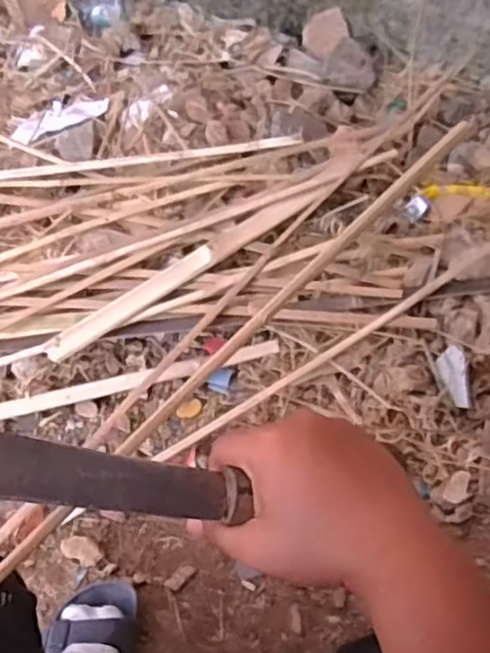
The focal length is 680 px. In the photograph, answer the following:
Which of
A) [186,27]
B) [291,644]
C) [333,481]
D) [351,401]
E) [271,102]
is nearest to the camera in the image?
[333,481]

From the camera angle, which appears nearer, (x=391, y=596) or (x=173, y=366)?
(x=391, y=596)

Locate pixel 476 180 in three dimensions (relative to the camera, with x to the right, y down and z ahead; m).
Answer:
(0.383, -0.231, 1.184)

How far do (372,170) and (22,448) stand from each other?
37.09 inches

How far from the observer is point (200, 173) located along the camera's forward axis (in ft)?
3.865

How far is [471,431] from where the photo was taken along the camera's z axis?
916 millimetres

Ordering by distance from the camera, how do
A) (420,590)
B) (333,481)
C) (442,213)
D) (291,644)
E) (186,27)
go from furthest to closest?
1. (186,27)
2. (442,213)
3. (291,644)
4. (333,481)
5. (420,590)

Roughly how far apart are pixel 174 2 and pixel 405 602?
4.686 ft

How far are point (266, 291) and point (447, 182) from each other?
0.407 metres

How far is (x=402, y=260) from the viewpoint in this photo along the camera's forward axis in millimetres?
1035

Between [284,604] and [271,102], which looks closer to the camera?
[284,604]

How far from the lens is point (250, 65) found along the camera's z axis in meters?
1.346

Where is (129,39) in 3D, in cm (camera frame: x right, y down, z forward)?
(-22.7, -54.1, 142.9)

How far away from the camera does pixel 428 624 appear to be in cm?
29.9

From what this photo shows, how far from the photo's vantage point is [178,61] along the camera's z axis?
1.379m

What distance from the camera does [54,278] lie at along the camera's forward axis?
3.413 feet

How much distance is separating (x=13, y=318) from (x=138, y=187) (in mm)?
298

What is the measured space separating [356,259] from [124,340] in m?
0.364

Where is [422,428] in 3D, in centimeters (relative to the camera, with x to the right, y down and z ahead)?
(24.3, 14.5, 91.9)

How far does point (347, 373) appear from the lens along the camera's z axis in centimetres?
95.9

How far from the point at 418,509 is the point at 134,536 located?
0.625 m

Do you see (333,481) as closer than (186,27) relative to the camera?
Yes

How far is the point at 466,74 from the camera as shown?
52.35 inches
